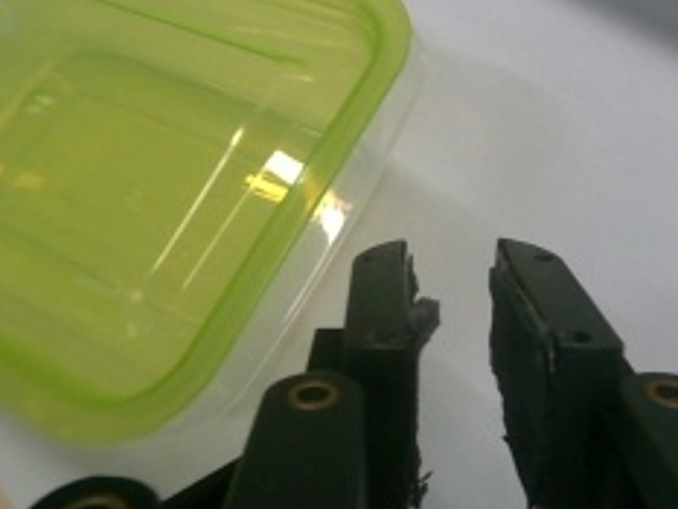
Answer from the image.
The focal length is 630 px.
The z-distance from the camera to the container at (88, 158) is 201 mm.
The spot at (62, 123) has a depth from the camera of 210 mm.
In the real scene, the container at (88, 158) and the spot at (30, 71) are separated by 49 mm, point to point.
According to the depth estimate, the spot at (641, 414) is 66 mm from the camera.
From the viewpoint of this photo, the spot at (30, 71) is 224 mm away.
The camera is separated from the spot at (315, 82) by 194 mm.
